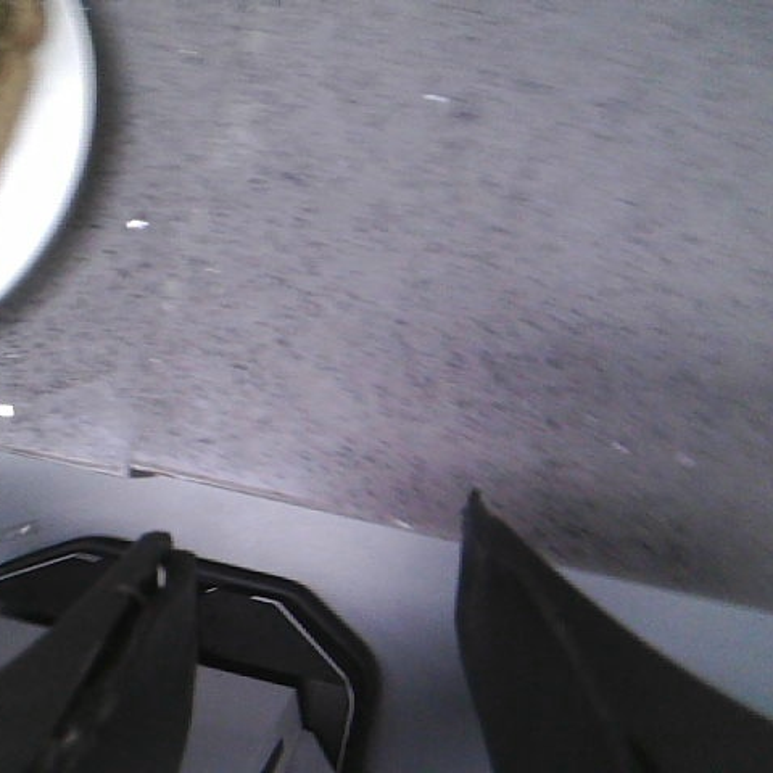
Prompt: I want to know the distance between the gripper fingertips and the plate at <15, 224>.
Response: 210 millimeters in a straight line.

